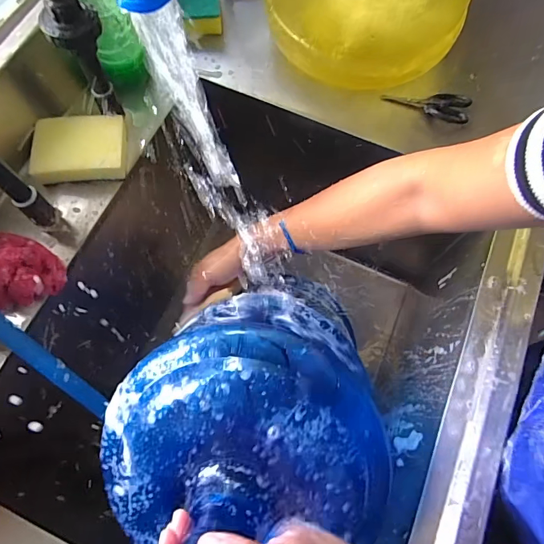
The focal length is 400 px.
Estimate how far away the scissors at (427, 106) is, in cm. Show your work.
Opposite edges: (380, 97), (468, 116)
True size across the line of sight ≈ 11.7 cm
Size in the image = √((468 - 380)² + (116 - 97)²) = 90 px
Depth = focal length × true size / size in the image = 400 × 11.7 / 90 = 52.0 cm
